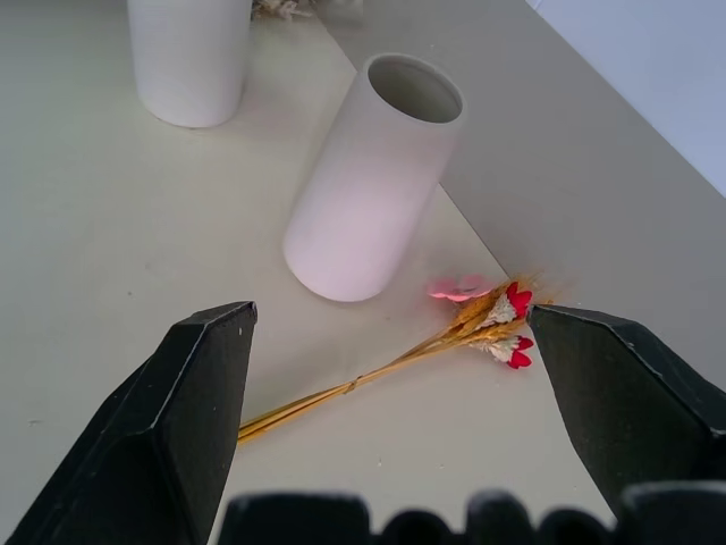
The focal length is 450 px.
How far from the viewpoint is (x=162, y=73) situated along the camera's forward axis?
0.30 metres

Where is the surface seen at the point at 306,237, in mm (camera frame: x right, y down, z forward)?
(-31, -20, 273)

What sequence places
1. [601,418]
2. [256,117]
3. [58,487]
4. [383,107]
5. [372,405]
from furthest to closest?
[256,117]
[372,405]
[383,107]
[601,418]
[58,487]

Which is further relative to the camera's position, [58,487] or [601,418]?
[601,418]

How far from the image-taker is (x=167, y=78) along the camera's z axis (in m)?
0.30

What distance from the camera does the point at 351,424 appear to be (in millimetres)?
259

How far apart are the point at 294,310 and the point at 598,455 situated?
22.4 cm

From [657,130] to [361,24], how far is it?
0.42 metres

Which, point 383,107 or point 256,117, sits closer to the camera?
point 383,107

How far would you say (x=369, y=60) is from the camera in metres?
0.21

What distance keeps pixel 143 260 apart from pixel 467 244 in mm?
248

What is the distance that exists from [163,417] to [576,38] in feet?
2.51

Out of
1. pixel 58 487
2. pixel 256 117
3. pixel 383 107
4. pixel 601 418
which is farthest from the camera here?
pixel 256 117

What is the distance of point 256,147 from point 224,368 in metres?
0.30

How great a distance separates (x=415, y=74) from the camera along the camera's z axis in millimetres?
229

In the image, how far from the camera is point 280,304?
285 mm

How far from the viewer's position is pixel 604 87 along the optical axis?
0.64 m

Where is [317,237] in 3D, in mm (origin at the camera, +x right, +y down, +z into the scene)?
(-24, -20, 266)

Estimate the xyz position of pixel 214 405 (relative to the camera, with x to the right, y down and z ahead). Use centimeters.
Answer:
(-2.4, 2.3, 7.6)

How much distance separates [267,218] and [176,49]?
0.12 meters

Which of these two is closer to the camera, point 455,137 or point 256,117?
point 455,137

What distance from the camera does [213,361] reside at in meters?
0.08

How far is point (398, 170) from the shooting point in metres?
0.21
